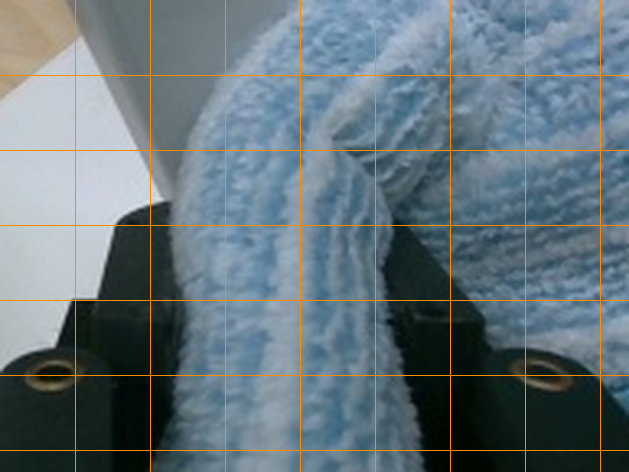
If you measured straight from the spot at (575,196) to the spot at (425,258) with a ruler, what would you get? Around 2.4 centimeters.
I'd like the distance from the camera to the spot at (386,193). Around 9.5 centimeters.
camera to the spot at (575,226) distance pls Around 10.1 centimeters.
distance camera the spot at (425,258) Around 9.0 centimeters.
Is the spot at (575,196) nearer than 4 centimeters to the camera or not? No.
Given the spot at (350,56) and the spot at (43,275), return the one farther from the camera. The spot at (43,275).
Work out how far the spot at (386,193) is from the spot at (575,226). Around 2.6 centimeters.
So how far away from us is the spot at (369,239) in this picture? Around 8.7 centimeters.
